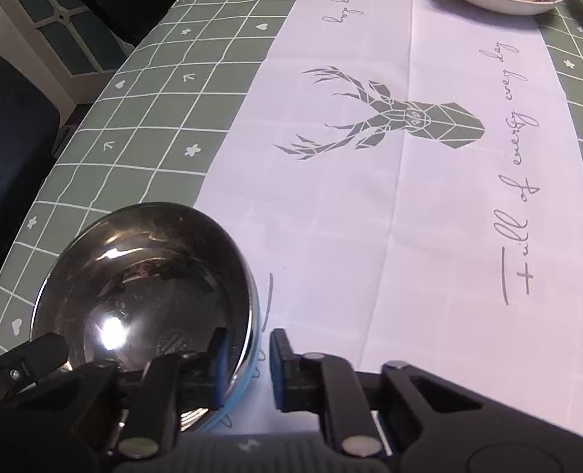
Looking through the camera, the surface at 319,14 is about three hundred eighty-four millimetres away.
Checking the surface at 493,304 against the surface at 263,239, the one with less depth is the surface at 493,304.
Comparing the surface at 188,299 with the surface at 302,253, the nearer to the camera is the surface at 188,299.
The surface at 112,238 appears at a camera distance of one hundred seventy-nine millimetres.
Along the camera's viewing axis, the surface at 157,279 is one hundred eighty-two millimetres out.
